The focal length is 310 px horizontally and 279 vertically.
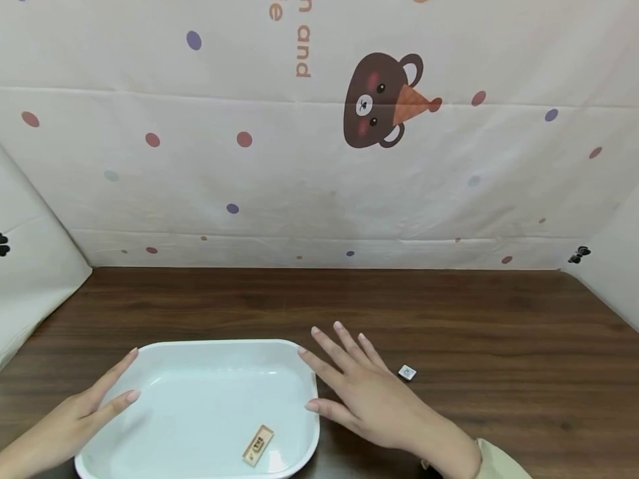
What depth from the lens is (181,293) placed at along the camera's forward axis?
1.841ft

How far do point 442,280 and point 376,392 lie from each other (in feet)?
1.308

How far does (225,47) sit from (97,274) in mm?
527

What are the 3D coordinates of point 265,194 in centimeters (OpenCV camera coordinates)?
(-8.5, -7.7, 47.6)

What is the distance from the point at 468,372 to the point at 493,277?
0.283m

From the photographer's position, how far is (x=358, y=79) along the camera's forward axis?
0.358 m

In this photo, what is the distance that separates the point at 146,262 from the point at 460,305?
607 millimetres

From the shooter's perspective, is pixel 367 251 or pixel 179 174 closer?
pixel 179 174

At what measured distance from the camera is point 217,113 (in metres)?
0.371

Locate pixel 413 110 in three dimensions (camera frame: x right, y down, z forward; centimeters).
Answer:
(11.9, -18.3, 39.8)

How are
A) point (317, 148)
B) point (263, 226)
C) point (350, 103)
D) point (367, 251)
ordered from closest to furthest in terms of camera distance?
point (350, 103)
point (317, 148)
point (263, 226)
point (367, 251)

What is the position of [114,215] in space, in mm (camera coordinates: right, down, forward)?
(-340, -44, 493)

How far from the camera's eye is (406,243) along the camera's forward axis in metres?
0.576

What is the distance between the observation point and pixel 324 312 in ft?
1.790

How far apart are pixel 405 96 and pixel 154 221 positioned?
435mm

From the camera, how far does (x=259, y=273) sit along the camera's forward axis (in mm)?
632

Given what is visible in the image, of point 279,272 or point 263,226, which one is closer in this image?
point 263,226

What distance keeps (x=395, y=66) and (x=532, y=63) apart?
174 mm

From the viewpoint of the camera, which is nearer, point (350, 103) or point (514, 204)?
point (350, 103)

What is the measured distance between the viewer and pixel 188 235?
1.774 feet

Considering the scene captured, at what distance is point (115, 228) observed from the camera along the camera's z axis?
51.8 centimetres

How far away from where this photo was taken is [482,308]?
1.883 feet

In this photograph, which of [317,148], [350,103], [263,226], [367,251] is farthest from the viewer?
[367,251]
